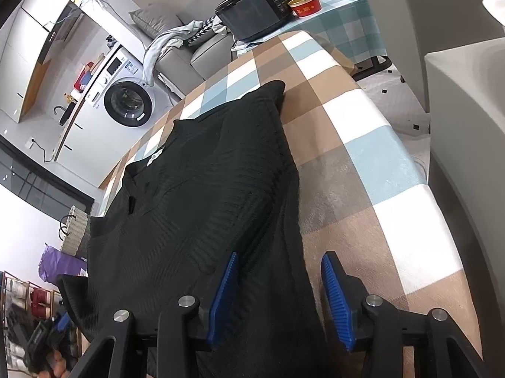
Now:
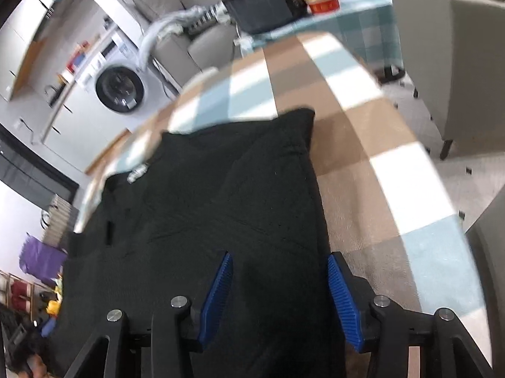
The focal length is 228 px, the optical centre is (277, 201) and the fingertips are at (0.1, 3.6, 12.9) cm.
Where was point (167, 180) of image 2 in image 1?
[179, 153]
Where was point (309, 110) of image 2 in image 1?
[280, 81]
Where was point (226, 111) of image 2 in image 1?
[224, 98]
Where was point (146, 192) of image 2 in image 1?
[162, 167]
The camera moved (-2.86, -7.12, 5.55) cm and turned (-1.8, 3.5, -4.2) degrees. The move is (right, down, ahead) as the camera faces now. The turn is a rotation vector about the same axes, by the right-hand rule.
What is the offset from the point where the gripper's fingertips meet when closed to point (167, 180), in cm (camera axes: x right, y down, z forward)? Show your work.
Match in image 1: (179, 153)
Lens distortion: too large to triangulate
Estimated depth ≈ 25.2 cm
Right of the camera ≈ -13.3 cm
Down from the camera ≈ -2.6 cm
From the fingertips = (right, down, depth) - fingertips = (-13.3, -2.6, 25.2) - (0.1, 3.6, 12.9) = (-13.4, -6.2, 12.3) cm
Between the fingers? no
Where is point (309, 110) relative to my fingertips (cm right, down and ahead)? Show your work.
Match in image 1: (280, 81)
Lens distortion: too large to triangulate
Estimated depth ≈ 19.0 cm
Right of the camera ≈ 2.9 cm
Down from the camera ≈ -8.1 cm
From the fingertips = (right, down, depth) - fingertips = (2.9, -8.1, 19.0) - (0.1, 3.6, 12.9) = (2.8, -11.7, 6.1) cm
Between the fingers? no
